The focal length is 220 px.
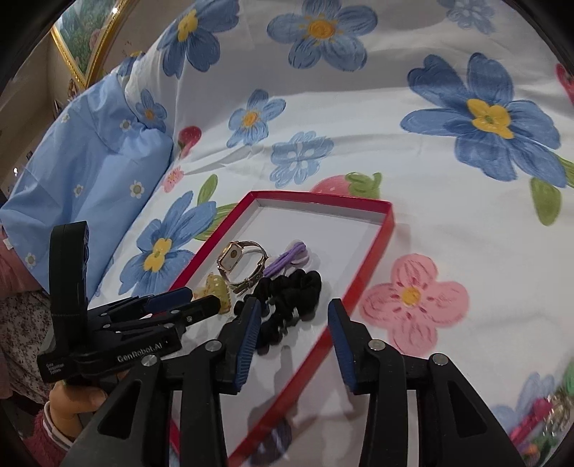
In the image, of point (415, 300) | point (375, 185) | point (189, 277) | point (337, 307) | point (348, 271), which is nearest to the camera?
point (337, 307)

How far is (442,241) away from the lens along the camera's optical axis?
155 mm

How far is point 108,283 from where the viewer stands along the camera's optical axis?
399 millimetres

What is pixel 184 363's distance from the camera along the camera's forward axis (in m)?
0.07

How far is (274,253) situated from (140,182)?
1.685 ft

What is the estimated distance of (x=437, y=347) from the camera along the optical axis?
0.380ft

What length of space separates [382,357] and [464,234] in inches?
5.74

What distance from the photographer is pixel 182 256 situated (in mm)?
310

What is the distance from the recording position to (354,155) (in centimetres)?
25.8

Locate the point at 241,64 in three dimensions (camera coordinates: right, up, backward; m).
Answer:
(-0.096, 0.351, -0.311)

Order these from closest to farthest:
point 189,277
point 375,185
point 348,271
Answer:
point 348,271, point 375,185, point 189,277

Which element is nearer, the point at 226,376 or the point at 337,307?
the point at 226,376

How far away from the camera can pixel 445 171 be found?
18.3 centimetres

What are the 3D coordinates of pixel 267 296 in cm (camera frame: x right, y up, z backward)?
(-2.1, -4.3, -18.8)

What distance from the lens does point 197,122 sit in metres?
0.47

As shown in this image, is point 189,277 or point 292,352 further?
point 189,277

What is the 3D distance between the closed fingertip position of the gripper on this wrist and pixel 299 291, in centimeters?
4.6

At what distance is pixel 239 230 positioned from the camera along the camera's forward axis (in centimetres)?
30.1

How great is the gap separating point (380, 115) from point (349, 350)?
31.7 centimetres

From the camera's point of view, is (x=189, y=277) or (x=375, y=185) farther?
(x=189, y=277)

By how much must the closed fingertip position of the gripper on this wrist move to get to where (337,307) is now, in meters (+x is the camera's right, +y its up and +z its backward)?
(0.022, 0.005, 0.019)

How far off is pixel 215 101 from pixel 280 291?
458mm

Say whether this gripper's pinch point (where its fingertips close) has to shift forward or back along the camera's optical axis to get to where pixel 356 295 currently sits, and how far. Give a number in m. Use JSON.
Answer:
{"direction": "forward", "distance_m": 0.031}

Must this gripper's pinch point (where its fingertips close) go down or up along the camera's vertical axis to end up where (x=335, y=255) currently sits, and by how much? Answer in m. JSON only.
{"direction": "up", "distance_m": 0.029}

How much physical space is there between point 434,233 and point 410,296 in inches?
2.40

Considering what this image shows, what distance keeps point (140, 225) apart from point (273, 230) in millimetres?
411

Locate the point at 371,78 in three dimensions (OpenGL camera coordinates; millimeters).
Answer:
(128, 268, -261)
